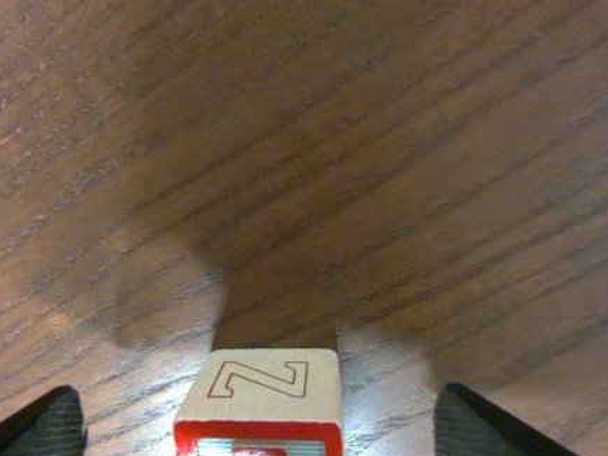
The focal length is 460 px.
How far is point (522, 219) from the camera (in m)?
0.09
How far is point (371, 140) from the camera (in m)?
0.09
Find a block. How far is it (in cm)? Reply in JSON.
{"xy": [258, 418], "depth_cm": 7.8}
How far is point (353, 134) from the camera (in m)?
0.09
